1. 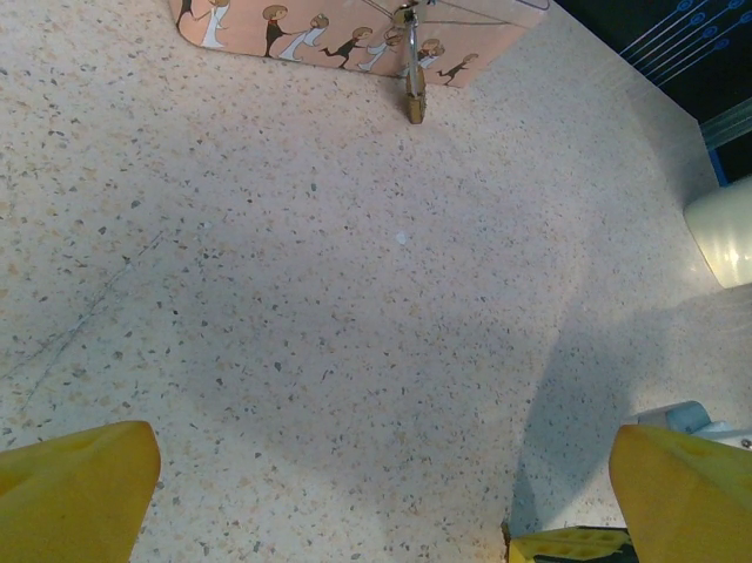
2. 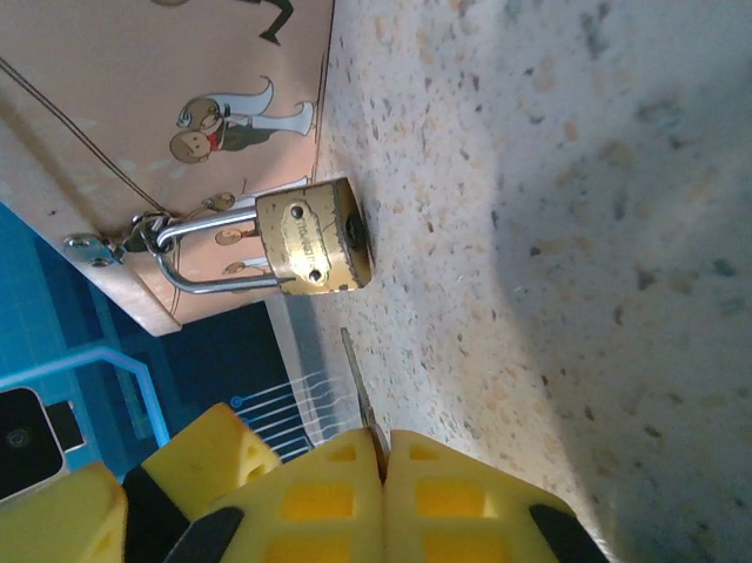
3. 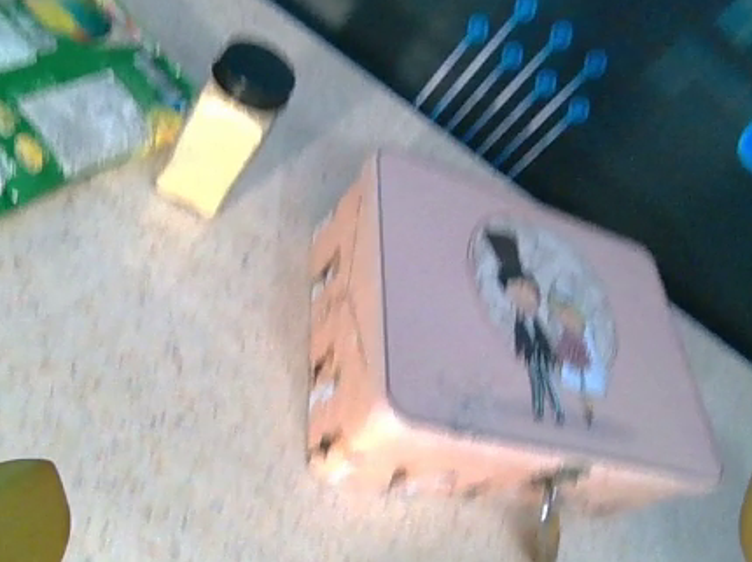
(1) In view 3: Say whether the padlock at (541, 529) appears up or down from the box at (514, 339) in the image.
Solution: Down.
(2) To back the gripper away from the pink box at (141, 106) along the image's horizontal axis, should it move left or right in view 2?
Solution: Right.
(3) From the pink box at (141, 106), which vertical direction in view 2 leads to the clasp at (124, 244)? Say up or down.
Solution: Down.
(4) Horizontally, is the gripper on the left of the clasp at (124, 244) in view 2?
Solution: No.
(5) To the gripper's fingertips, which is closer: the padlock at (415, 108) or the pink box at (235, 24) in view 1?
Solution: The pink box.
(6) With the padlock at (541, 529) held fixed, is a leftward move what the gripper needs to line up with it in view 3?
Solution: No.
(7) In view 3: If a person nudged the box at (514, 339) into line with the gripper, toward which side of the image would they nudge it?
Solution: Left.
